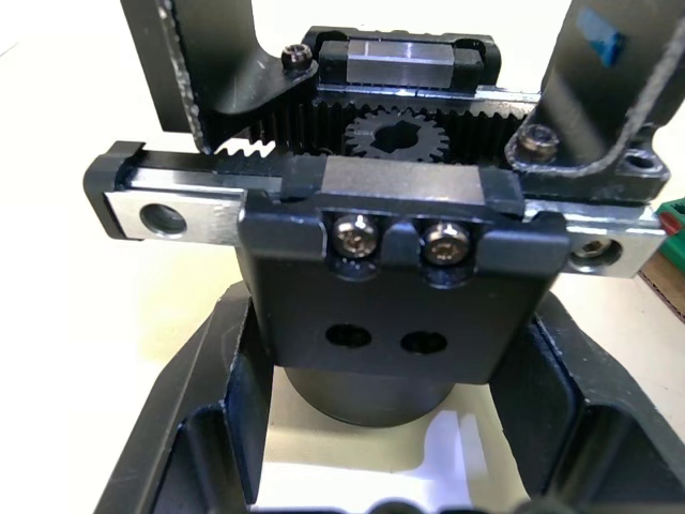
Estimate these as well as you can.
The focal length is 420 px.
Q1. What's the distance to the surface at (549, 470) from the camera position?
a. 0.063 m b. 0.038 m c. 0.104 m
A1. a. 0.063 m

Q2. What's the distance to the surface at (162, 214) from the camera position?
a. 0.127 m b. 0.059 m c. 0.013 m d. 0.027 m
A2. b. 0.059 m

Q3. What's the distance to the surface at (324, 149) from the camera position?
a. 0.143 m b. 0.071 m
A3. b. 0.071 m

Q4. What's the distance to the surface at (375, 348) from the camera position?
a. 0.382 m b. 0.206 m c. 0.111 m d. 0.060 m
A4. d. 0.060 m

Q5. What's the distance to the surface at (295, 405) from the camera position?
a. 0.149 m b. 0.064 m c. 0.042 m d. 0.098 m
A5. d. 0.098 m

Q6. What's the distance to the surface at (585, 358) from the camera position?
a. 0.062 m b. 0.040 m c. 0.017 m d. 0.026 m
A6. a. 0.062 m

